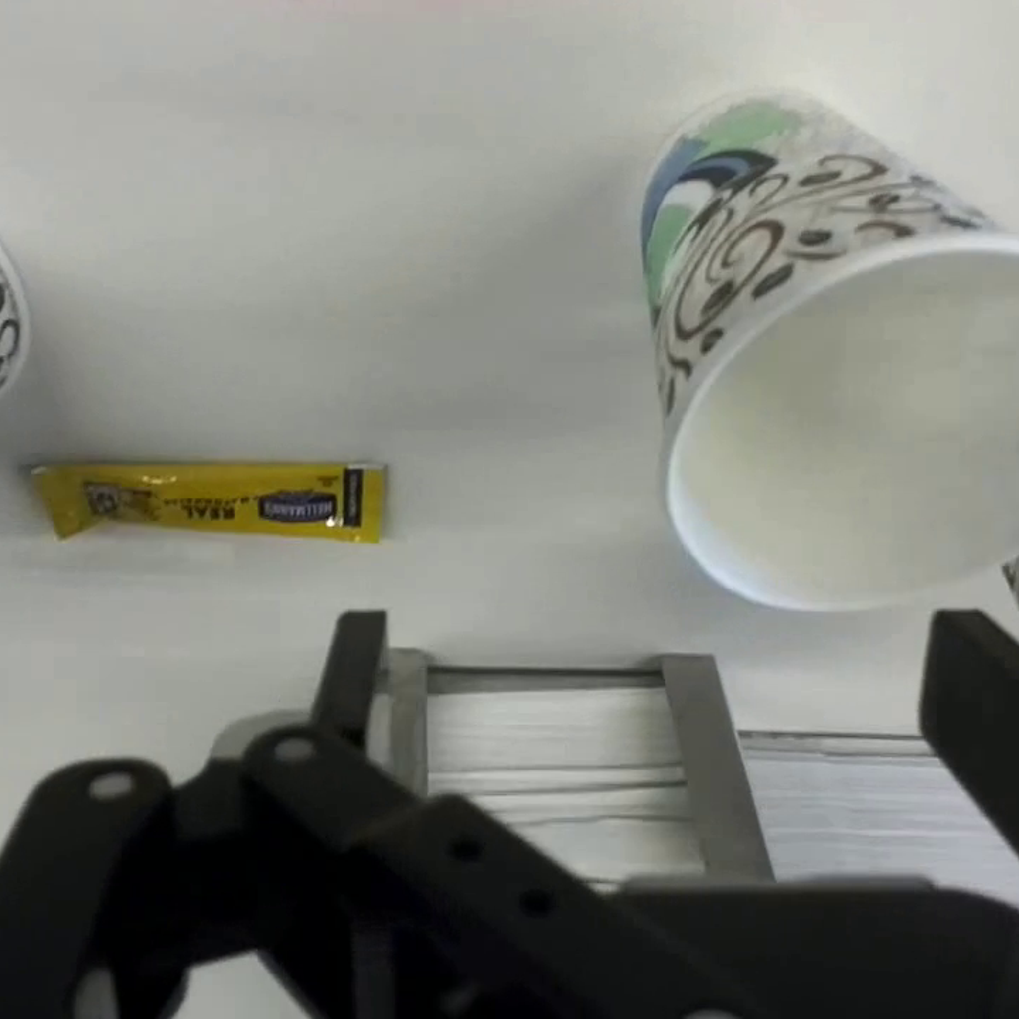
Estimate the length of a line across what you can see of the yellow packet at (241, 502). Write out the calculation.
True size ≈ 11.0 cm
Endpoints: (42, 500), (382, 504)
Size in pixels = √((382 - 42)² + (504 - 500)²) = 340 px
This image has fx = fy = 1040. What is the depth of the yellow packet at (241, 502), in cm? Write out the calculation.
Distance = focal length · true size / size in pixels = 1040 · 11.0 / 340 = 33.6 cm
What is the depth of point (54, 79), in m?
0.256
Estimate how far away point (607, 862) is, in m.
0.360
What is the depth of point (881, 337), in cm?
21.2
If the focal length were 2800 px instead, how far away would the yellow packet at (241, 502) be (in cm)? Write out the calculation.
Distance = focal length · true size / size in pixels = 2800 · 11.0 / 340 = 90.6 cm
